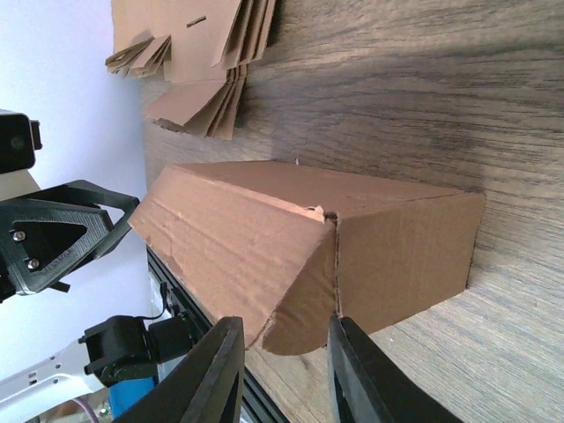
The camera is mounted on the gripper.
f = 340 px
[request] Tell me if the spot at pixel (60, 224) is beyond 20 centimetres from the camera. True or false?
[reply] true
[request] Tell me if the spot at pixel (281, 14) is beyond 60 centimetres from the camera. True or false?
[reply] false
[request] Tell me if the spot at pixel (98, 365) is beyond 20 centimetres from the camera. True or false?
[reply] true
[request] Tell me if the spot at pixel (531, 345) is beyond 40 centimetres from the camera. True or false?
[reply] false
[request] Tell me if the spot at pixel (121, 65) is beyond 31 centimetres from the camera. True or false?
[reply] true
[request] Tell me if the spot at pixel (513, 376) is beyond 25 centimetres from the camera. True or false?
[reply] false
